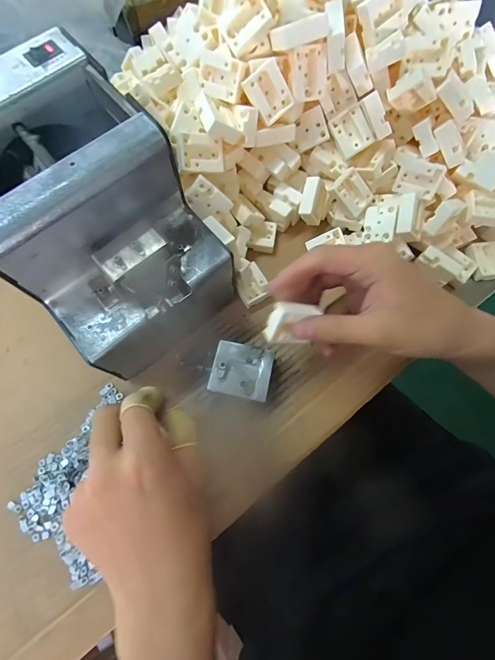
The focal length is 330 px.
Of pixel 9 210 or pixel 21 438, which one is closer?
pixel 9 210

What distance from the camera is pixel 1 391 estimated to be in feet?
0.947

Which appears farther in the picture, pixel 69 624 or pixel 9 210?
pixel 69 624

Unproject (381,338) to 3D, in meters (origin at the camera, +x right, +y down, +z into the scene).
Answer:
(0.087, 0.006, 0.217)

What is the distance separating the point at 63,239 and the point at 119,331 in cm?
6.5

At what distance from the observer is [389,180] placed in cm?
30.6

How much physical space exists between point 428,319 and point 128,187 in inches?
8.16

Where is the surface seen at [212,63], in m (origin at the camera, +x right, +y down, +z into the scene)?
(-0.027, -0.205, 0.257)

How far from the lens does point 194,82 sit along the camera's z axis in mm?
266

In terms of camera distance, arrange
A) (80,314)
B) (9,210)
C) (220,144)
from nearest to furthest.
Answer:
(9,210) < (80,314) < (220,144)

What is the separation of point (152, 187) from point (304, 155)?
173 mm

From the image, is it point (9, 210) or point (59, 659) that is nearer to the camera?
point (9, 210)

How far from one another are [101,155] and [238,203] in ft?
0.465

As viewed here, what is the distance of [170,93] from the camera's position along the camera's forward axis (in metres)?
0.291

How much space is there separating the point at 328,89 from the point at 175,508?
1.117ft

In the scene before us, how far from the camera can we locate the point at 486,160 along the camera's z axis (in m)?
0.284

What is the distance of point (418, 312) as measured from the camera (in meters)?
0.218

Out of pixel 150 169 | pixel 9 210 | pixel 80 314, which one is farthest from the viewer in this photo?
pixel 80 314

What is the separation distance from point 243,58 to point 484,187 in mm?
230

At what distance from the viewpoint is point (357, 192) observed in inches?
12.03

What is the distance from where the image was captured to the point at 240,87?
0.856ft

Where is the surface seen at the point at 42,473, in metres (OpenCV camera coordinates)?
(-0.163, 0.114, 0.266)

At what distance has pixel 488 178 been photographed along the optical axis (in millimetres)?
288
